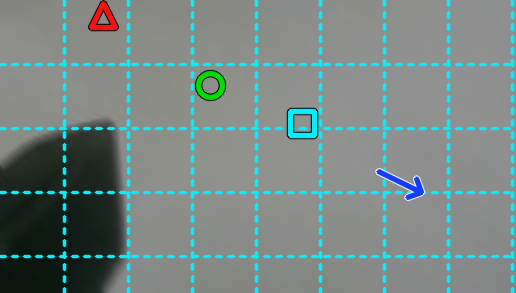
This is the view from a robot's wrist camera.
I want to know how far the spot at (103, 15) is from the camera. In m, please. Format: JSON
{"answer_m": 0.295}

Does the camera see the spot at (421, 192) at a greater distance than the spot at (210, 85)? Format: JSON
{"answer": false}

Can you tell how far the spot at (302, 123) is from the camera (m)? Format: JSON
{"answer_m": 0.231}

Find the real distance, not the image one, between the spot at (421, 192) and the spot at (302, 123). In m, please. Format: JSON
{"answer_m": 0.052}

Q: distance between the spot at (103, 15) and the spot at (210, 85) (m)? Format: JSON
{"answer_m": 0.076}

